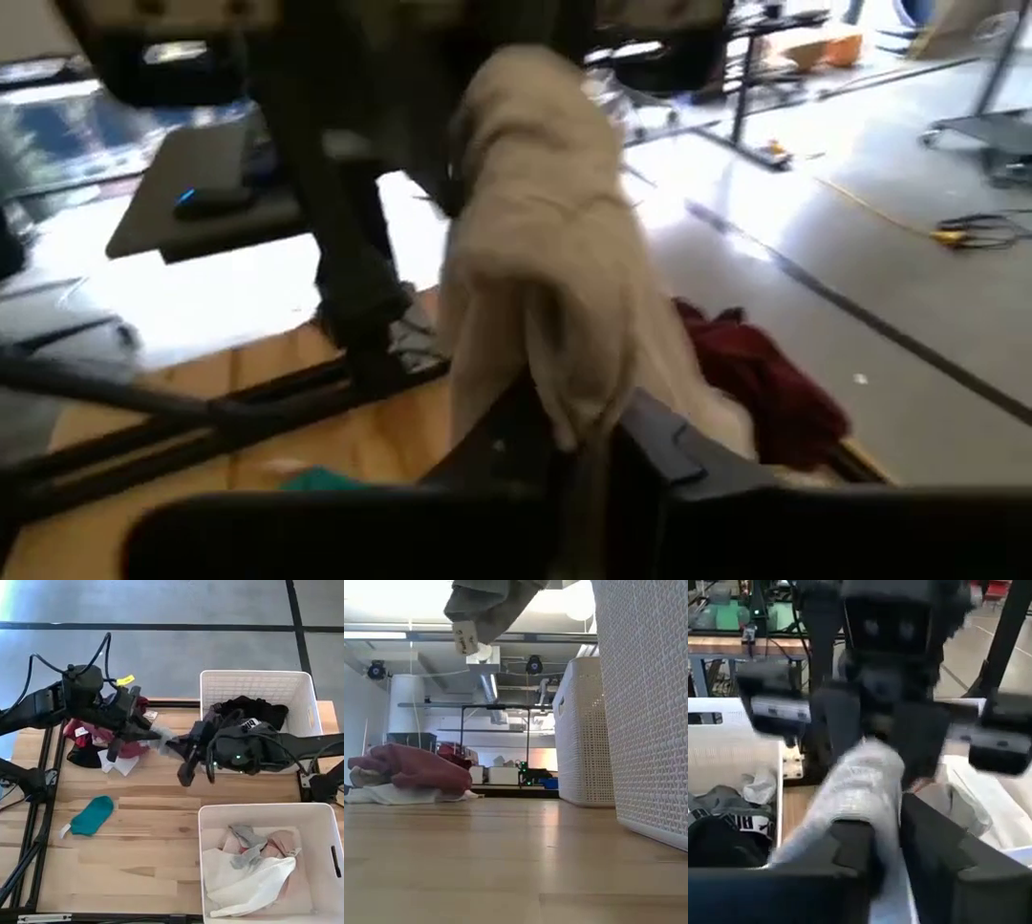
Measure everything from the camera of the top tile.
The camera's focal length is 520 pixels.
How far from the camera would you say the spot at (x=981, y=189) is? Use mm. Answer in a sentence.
The depth of the spot at (x=981, y=189) is 2575 mm.
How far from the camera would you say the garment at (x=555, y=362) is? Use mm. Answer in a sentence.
The depth of the garment at (x=555, y=362) is 82 mm.
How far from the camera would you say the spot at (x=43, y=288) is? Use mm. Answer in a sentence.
The depth of the spot at (x=43, y=288) is 2409 mm.
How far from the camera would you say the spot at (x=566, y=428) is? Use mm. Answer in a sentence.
The depth of the spot at (x=566, y=428) is 80 mm.
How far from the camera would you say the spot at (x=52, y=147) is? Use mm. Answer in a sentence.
The depth of the spot at (x=52, y=147) is 2792 mm.
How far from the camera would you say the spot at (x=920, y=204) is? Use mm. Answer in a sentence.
The depth of the spot at (x=920, y=204) is 2512 mm.
